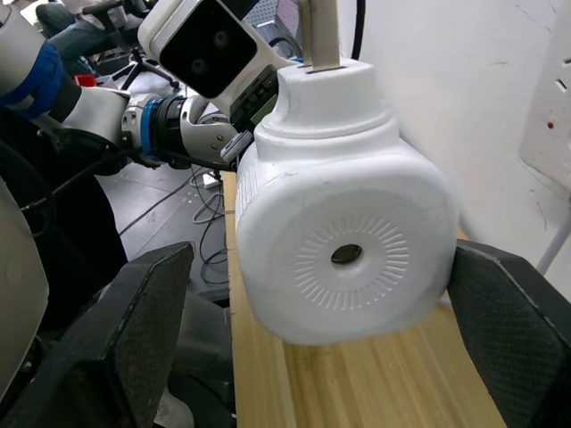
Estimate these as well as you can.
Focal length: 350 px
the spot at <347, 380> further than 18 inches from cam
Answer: no
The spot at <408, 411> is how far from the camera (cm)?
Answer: roughly 30.4 centimeters
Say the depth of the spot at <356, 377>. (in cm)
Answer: roughly 33.6 centimeters
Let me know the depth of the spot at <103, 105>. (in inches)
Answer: roughly 12.1 inches
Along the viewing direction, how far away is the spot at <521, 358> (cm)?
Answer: roughly 6.5 centimeters
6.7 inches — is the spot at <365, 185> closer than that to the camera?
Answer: yes
